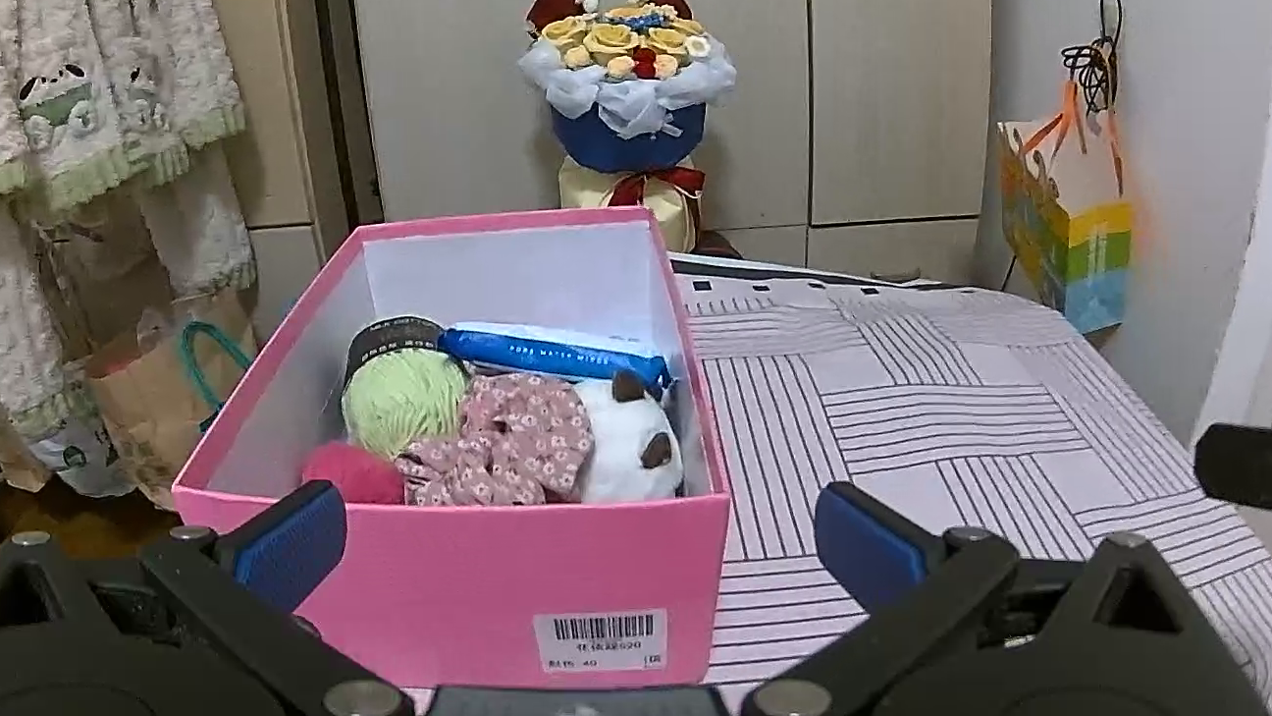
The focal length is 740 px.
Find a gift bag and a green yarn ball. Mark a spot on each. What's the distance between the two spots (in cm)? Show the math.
Gift bag: at (1063, 173), depth ≈ 74.4 cm
Green yarn ball: at (397, 399), depth ≈ 37.5 cm
Gap across the image ≈ 72.9 cm
Depth gap = 74.4 - 37.5 = 36.9 cm
Straight-line distance = √(gap across the image² + depth gap²) = √(72.9² + 36.9²) = 81.7 cm
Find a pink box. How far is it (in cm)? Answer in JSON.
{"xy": [436, 594], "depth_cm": 25.2}
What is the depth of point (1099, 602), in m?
0.065
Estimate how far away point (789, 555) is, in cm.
35.0
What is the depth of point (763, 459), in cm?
42.4
